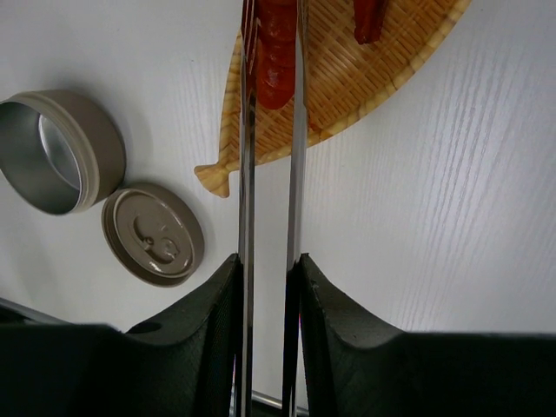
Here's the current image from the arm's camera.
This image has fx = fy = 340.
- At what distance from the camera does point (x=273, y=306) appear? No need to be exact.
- 0.35 metres
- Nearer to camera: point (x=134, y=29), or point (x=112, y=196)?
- Point (x=134, y=29)
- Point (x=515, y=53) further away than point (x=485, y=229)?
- No
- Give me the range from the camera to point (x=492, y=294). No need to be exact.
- 0.26 metres
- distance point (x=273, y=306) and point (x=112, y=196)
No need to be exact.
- 0.20 metres
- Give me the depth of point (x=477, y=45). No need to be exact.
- 0.20 metres
